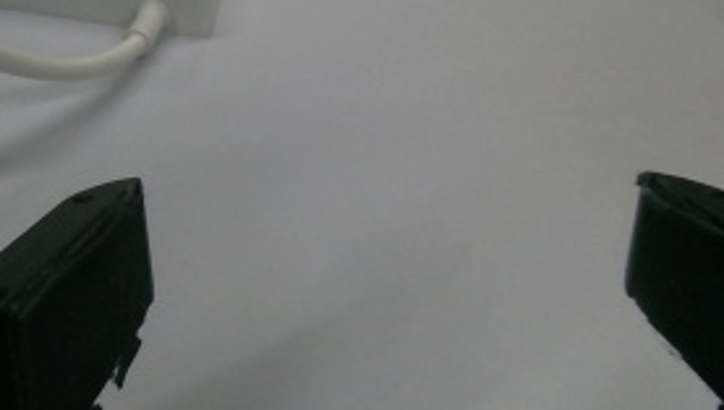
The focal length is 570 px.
Pixel (487, 90) appears at a camera distance of 9.5 inches.
Pixel (495, 228) appears at a camera distance of 7.6 inches.
Pixel (246, 50) appears at a camera distance of 8.8 inches.
Pixel (508, 291) appears at a camera distance of 7.0 inches.
Pixel (497, 139) appears at a camera distance of 8.8 inches.
Pixel (479, 299) appears at a camera distance of 6.8 inches.
The distance separating pixel (487, 90) and pixel (246, 50) is roughly 4.0 inches.
